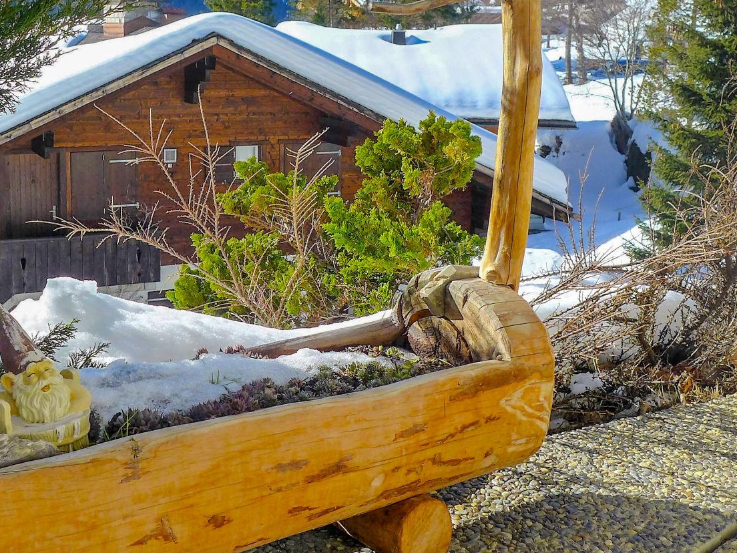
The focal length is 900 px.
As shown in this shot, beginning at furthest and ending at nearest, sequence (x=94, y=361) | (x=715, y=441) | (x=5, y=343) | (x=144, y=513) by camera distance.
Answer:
(x=715, y=441)
(x=94, y=361)
(x=5, y=343)
(x=144, y=513)

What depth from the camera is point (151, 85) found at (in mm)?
11911

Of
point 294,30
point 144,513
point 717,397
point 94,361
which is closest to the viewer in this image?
point 144,513

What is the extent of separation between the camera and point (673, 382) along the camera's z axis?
15.6 feet

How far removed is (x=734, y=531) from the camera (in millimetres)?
3110

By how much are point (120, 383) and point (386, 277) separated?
3388mm

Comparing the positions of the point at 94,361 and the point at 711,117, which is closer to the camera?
the point at 94,361

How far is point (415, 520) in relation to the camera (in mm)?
2641

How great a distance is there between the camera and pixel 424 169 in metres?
5.78

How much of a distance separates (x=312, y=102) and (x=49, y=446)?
1020 cm

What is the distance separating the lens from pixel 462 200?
516 inches

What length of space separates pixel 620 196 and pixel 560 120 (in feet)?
22.8

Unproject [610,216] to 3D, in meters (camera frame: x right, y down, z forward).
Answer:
(6.23, -1.59, 23.57)

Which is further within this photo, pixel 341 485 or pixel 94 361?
pixel 94 361

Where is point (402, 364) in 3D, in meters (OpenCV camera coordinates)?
(0.10, 0.26, 2.75)

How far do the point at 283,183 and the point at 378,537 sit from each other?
3.53 meters

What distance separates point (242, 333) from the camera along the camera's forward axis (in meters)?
3.66

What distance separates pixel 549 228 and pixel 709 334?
9.99m

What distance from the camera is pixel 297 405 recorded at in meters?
2.24

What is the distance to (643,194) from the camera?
58.2 feet

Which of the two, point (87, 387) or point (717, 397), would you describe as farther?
point (717, 397)

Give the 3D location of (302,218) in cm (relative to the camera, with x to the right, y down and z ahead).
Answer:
(-42, -37, 568)

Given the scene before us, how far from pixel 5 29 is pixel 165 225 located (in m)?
9.95
